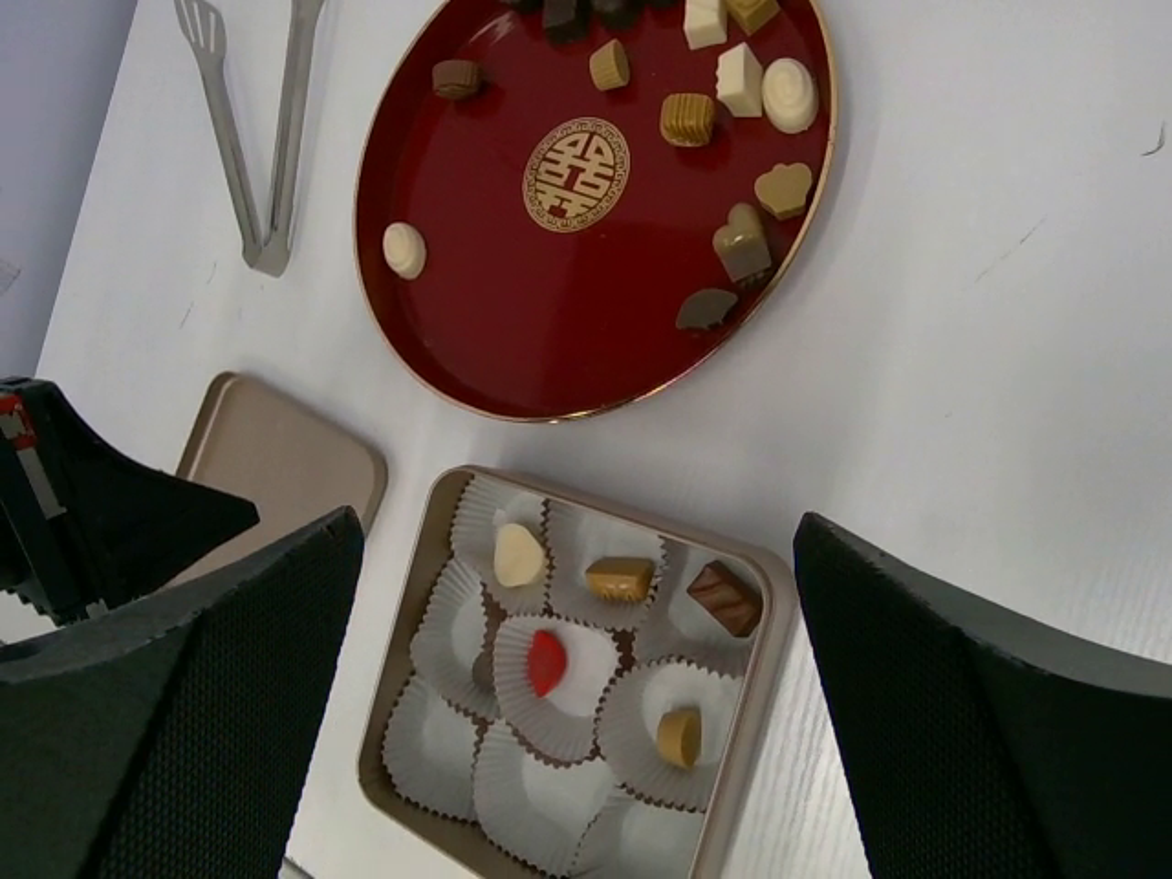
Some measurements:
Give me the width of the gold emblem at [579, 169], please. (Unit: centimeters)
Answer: Around 6.9 cm
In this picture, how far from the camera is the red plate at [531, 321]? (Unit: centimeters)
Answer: Around 42.2 cm
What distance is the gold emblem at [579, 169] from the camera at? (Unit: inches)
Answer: Around 16.6 in
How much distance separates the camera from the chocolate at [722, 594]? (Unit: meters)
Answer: Around 0.339 m
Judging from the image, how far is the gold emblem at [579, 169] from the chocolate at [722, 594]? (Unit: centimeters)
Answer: Around 25.5 cm
